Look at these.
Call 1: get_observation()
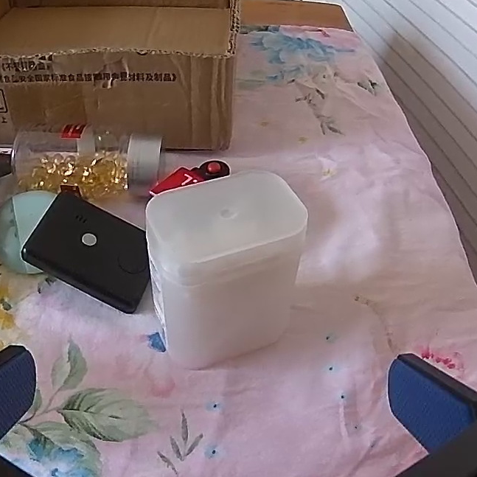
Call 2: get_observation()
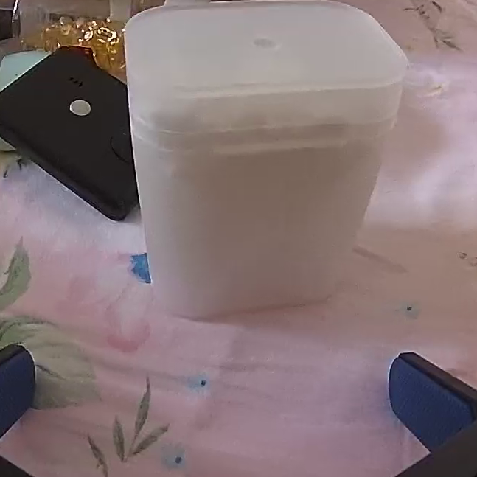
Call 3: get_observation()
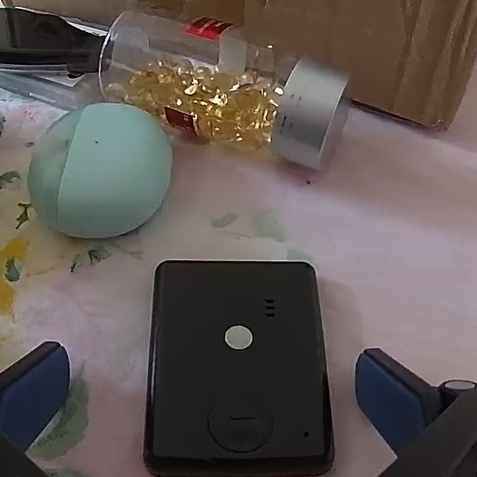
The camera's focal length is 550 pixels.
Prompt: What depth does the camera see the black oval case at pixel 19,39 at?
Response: roughly 230 mm

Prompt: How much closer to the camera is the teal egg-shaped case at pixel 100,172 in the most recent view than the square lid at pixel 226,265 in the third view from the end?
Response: 38 mm

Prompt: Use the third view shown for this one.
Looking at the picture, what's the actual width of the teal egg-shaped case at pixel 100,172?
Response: roughly 52 mm

